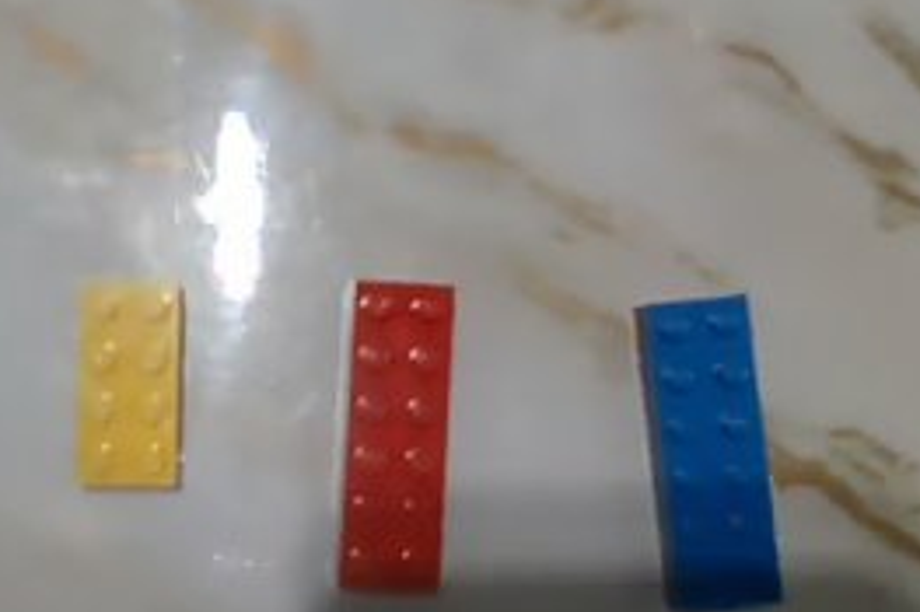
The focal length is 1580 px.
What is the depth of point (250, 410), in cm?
25.5
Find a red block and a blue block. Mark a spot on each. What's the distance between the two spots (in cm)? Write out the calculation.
Red block: pixel (404, 309), depth ~ 25.1 cm
Blue block: pixel (694, 337), depth ~ 24.9 cm
Gap across the image ~ 4.6 cm
Depth gap = 25.1 - 24.9 = 0.2 cm
Straight-line distance = sqrt(gap across the image**2 + depth gap**2) = sqrt(4.6**2 + 0.2**2) = 4.6 cm
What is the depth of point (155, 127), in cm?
25.8
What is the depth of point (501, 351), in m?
0.26
